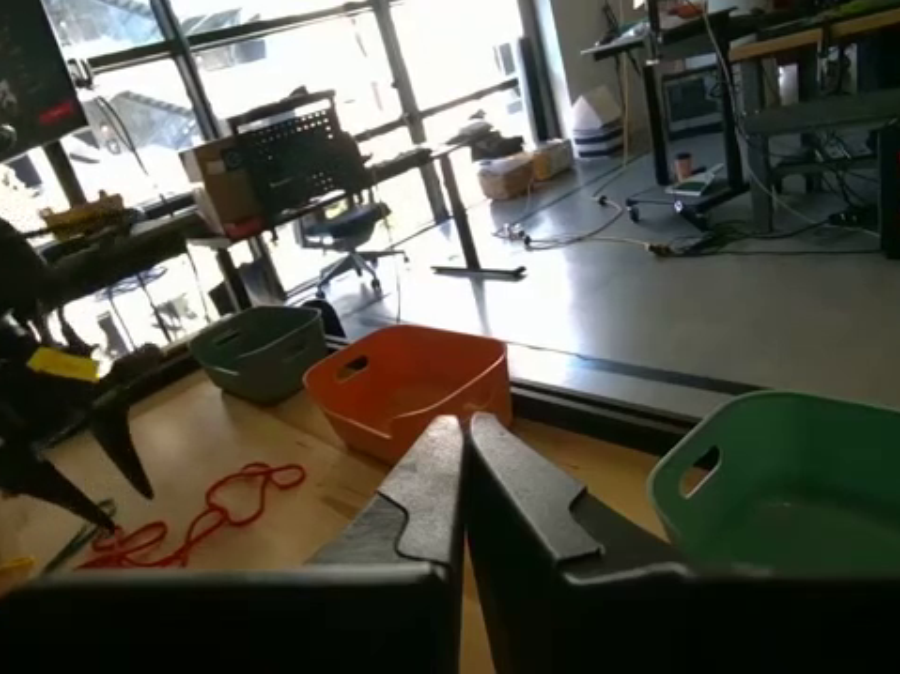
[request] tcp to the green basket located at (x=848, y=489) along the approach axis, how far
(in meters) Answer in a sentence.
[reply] Along where the gripper points, the separation between its tips and the green basket located at (x=848, y=489) is 0.136 m.
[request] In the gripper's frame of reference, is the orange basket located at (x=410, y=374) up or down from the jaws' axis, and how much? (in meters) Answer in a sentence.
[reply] For the arm to point straight at the orange basket located at (x=410, y=374), its up/down shift in gripper coordinates is 0.155 m down.
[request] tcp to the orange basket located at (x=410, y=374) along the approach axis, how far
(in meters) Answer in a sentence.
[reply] Along where the gripper points, the separation between its tips and the orange basket located at (x=410, y=374) is 0.377 m.
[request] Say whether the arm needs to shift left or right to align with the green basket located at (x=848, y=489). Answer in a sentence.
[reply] To grasp the green basket located at (x=848, y=489), the jaws have to slide right.
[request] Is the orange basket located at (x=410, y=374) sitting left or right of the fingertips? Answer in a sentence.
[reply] Aligning the TCP with the orange basket located at (x=410, y=374) requires a shift to the left.
